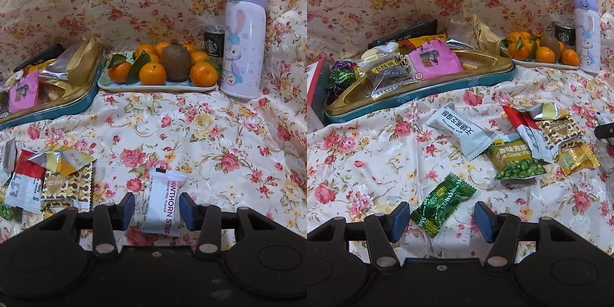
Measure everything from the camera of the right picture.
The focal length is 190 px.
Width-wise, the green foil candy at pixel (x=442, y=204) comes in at 0.027 m.
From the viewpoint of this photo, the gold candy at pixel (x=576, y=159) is 0.172 m away.
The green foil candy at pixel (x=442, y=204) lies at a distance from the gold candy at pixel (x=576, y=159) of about 0.154 m.
